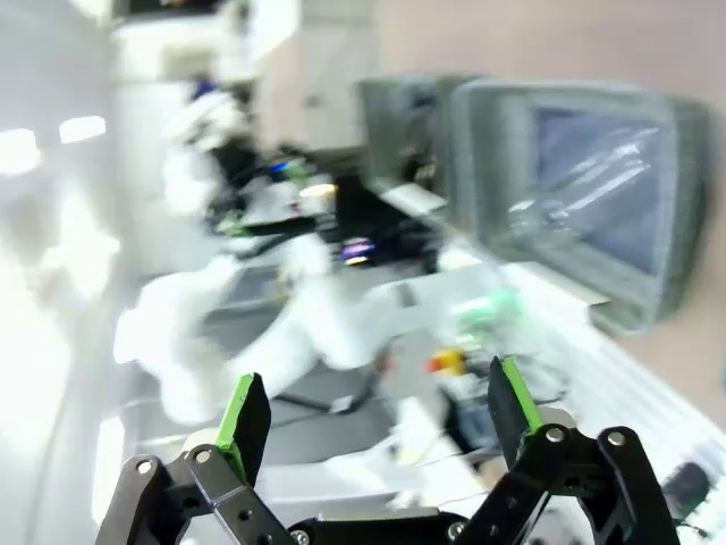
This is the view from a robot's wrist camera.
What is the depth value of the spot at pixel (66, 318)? 2474 mm
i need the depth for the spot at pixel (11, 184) 1896 mm
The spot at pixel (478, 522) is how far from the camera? 74 mm
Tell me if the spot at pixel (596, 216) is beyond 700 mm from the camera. no
